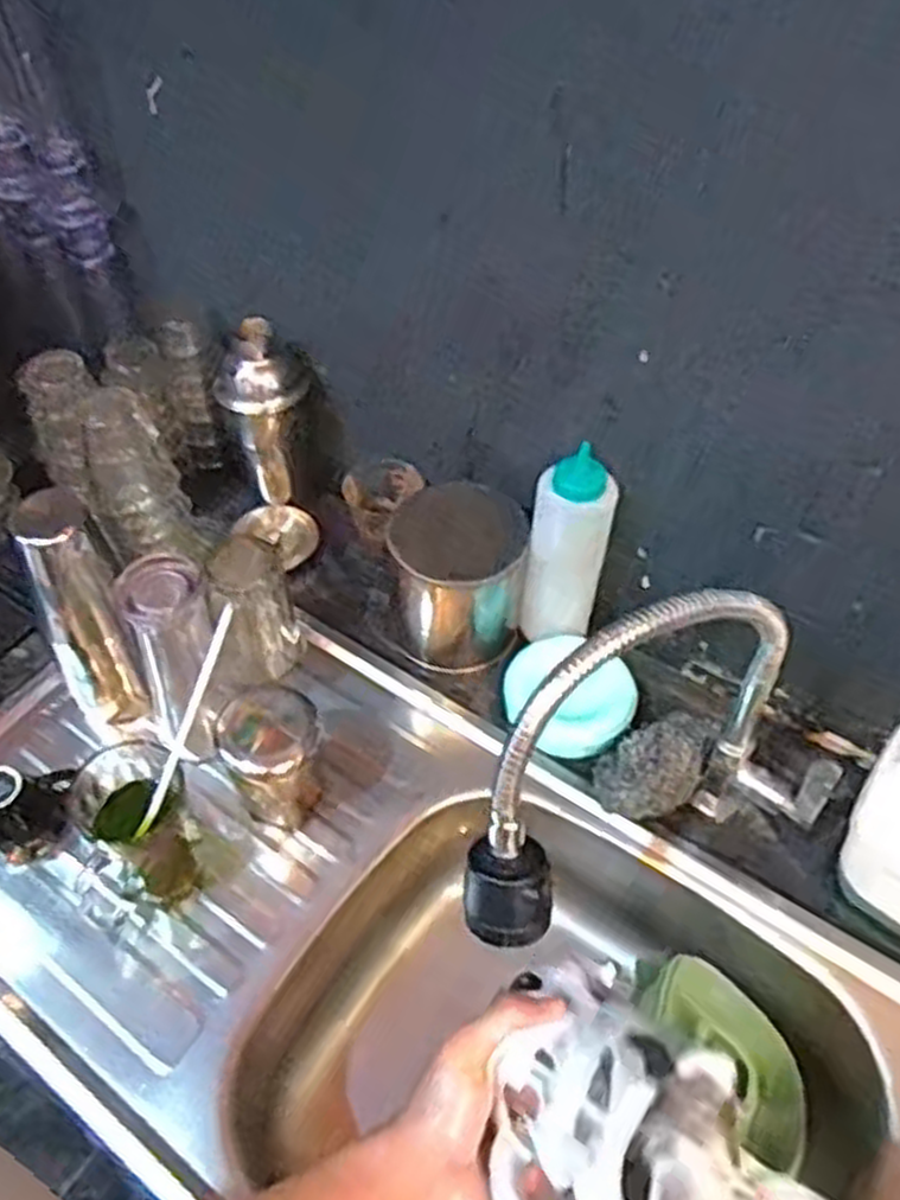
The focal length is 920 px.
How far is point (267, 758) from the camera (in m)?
0.66
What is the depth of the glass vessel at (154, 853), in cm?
66.1
